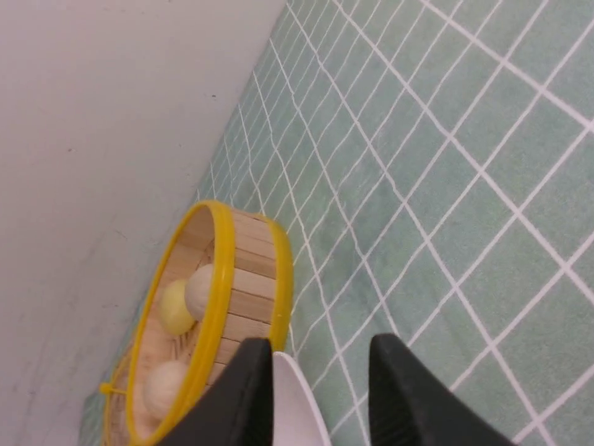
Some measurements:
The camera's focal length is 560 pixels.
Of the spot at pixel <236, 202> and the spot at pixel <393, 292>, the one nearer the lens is the spot at pixel <393, 292>.
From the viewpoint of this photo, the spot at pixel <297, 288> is 453 millimetres away.
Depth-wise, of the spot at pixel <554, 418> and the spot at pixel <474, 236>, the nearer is the spot at pixel <554, 418>.
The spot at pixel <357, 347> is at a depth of 353 millimetres.
